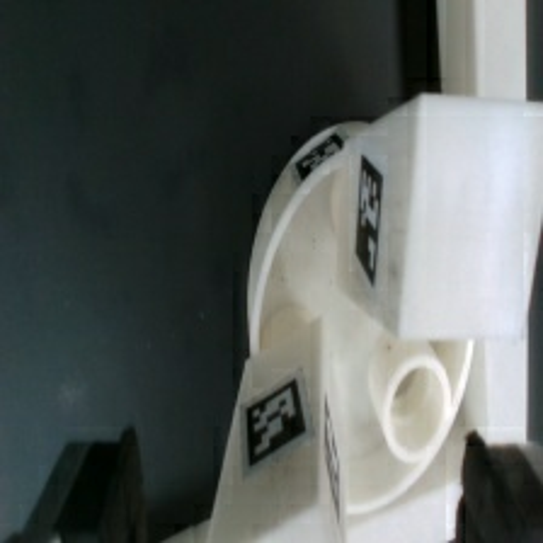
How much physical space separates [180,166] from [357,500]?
0.404ft

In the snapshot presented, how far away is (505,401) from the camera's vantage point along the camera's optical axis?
0.596 ft

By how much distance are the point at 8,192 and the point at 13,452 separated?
7.8cm

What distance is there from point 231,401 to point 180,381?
2.7 cm

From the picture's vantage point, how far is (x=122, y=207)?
0.179 meters

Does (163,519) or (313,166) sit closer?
(313,166)

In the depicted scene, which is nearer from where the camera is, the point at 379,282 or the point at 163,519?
the point at 379,282

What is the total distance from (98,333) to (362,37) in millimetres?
149

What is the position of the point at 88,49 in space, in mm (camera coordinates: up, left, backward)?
(52, 80, -165)

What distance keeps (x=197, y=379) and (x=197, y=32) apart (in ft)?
0.314

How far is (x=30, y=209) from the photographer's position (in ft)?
0.575

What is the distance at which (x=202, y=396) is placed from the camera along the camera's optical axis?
7.90 inches

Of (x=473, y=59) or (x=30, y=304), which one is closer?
(x=473, y=59)

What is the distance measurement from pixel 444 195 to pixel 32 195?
0.171m

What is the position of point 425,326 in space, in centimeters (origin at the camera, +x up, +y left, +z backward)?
(-0.9, -3.9, -10.0)

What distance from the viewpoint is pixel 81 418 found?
0.197m

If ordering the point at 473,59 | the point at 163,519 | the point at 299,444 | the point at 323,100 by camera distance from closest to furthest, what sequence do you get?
1. the point at 299,444
2. the point at 473,59
3. the point at 323,100
4. the point at 163,519

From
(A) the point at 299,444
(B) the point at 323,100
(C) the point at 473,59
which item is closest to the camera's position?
(A) the point at 299,444

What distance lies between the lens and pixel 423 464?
188mm

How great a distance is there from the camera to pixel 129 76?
6.63 inches

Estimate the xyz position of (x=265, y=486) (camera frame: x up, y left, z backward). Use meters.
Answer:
(-0.040, 0.003, -0.125)

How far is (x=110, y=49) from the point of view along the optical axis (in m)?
0.166

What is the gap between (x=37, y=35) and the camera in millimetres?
162
